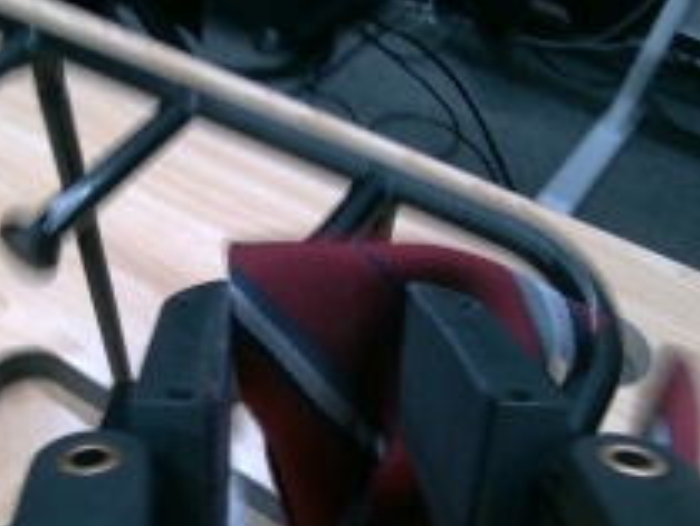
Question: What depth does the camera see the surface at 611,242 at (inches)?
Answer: 17.0

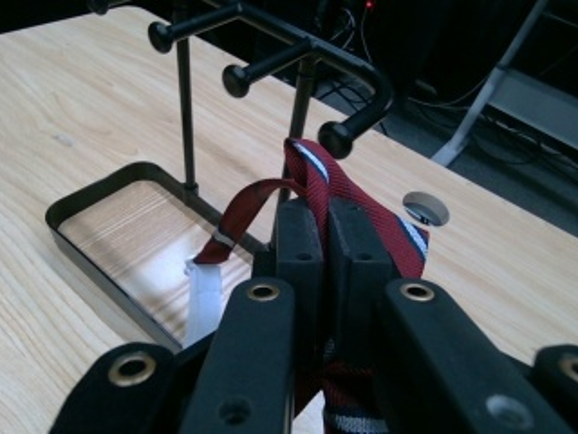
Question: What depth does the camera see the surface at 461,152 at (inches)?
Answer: 65.5

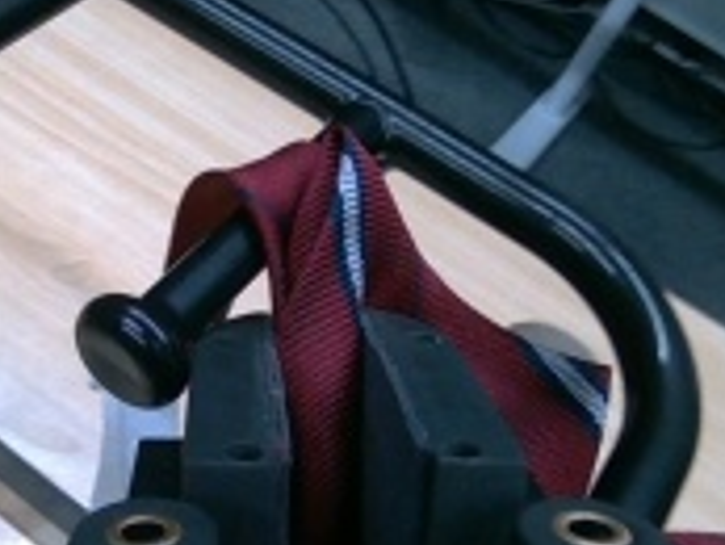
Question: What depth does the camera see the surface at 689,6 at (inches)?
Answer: 59.6

